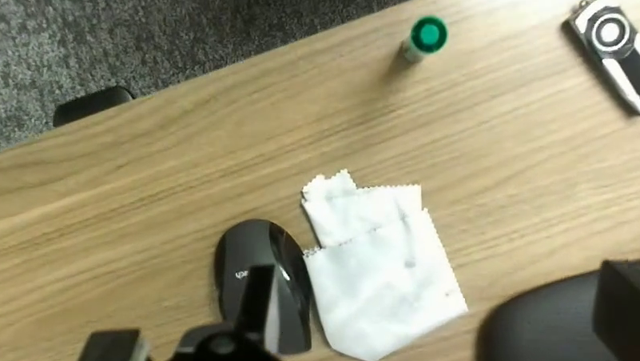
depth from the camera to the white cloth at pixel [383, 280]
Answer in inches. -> 17.4 in
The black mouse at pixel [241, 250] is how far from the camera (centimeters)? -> 42.3 cm
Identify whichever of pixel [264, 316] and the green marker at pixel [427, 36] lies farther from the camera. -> The green marker at pixel [427, 36]
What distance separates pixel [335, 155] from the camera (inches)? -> 17.3 in
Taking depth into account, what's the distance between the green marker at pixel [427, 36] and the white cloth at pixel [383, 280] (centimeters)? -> 18.0 cm
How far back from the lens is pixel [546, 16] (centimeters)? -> 40.8 cm
